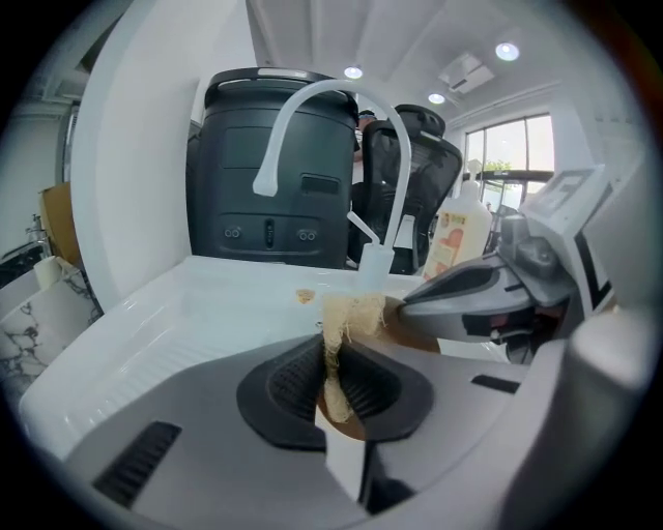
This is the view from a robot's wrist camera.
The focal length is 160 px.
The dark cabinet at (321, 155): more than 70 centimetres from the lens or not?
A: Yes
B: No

B

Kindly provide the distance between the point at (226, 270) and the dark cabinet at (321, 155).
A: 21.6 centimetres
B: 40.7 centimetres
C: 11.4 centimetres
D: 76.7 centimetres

B

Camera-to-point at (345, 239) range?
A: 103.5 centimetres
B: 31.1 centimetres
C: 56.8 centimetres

C

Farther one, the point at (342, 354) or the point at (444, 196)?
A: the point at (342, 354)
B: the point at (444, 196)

B

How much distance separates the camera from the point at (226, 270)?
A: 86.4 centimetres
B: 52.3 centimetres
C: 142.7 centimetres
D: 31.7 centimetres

D

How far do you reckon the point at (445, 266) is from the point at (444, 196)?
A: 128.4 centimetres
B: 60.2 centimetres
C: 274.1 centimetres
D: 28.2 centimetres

B

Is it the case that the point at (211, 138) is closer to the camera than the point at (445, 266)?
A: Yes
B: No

B

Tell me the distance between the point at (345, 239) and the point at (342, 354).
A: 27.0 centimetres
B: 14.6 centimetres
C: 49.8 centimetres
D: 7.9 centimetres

C

